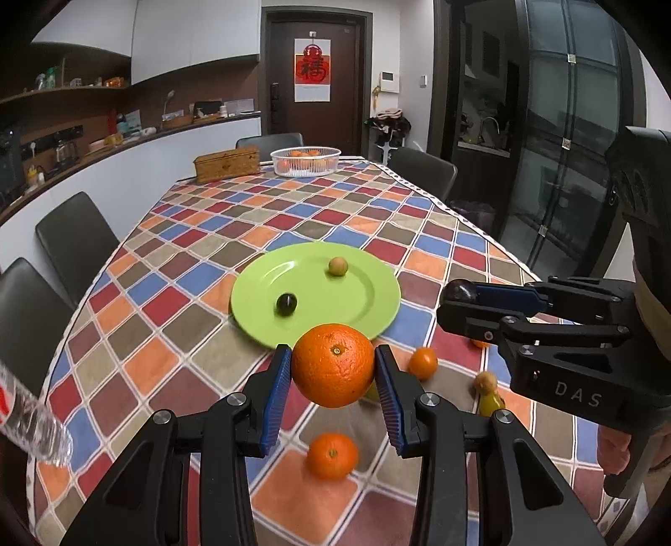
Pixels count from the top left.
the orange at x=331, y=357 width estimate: 3.6 centimetres
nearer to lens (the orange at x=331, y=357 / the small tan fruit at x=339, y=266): the orange
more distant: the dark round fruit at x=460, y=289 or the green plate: the green plate
